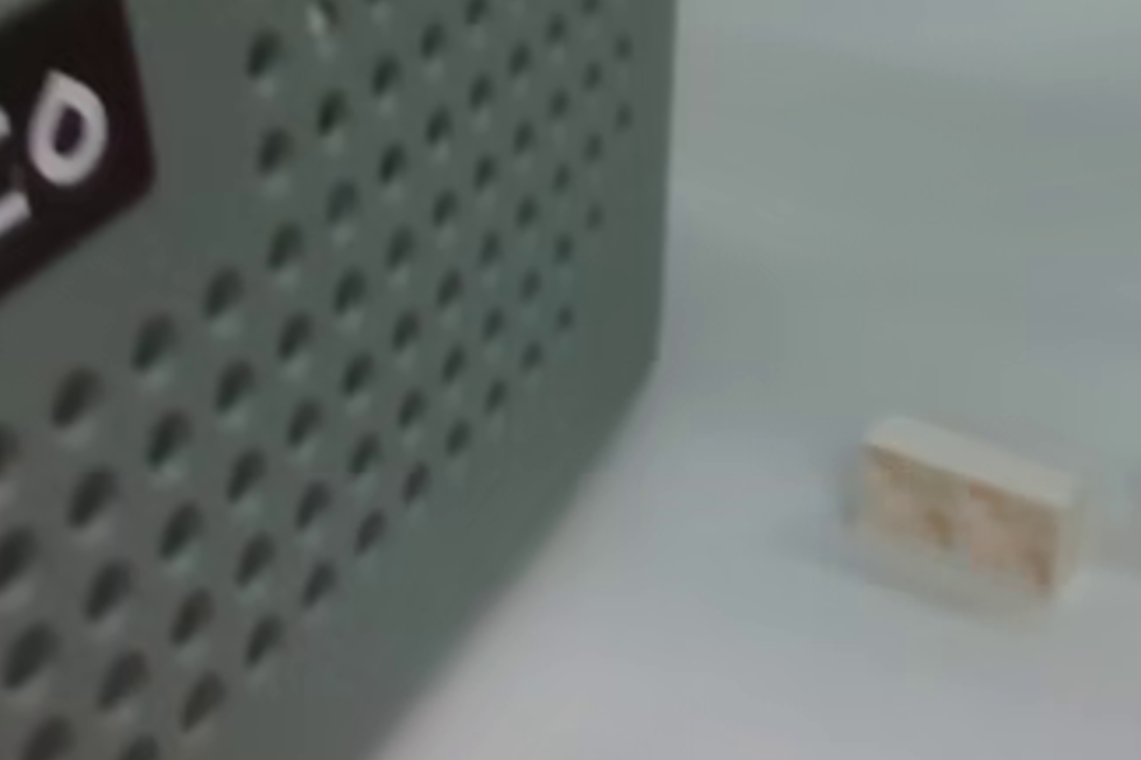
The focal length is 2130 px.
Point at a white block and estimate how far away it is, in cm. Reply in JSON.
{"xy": [946, 499], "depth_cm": 29.9}
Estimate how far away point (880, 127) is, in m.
0.429
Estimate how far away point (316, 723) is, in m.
0.235
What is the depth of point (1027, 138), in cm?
42.6
